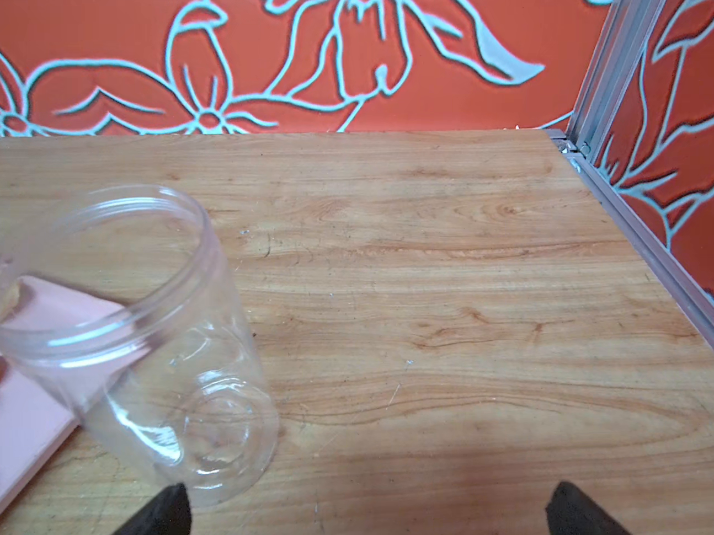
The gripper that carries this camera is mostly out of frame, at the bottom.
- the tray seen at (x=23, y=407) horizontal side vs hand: left
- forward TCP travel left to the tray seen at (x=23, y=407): 8.8 cm
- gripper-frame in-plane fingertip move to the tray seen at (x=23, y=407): 18.8 cm left and 5.2 cm down
